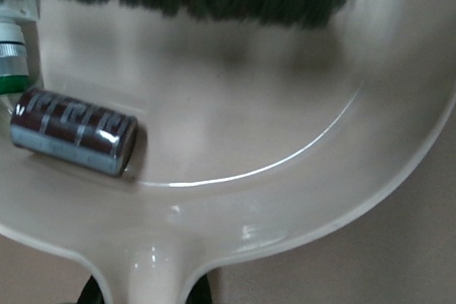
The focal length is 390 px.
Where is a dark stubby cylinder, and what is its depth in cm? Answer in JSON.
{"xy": [64, 127], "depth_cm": 17.5}
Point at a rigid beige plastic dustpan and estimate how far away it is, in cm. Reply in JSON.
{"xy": [283, 130], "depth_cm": 17.9}
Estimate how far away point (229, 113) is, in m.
0.182
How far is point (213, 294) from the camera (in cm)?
20.1
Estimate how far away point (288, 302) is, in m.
0.196
